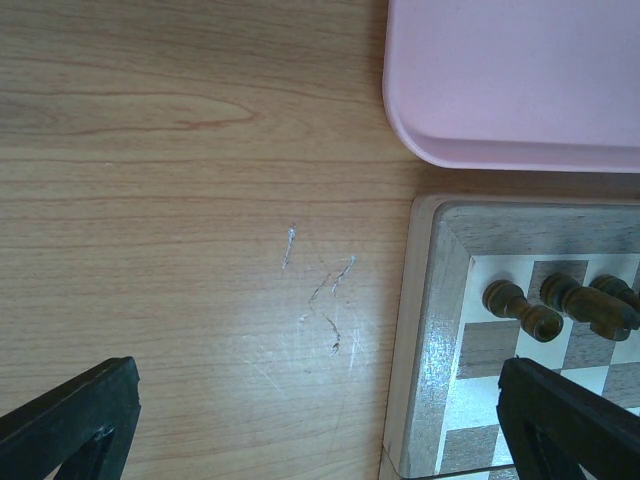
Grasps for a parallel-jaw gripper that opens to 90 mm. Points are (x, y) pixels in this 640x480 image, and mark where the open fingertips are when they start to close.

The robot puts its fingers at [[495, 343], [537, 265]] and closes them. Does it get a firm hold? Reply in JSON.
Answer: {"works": true}

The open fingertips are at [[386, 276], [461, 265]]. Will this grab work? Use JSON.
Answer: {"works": false, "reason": "misses"}

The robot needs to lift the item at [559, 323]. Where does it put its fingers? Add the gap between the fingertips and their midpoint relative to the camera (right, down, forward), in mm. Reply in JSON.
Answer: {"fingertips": [[485, 334], [532, 267]], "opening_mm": 36, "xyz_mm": [85, 26, 171]}

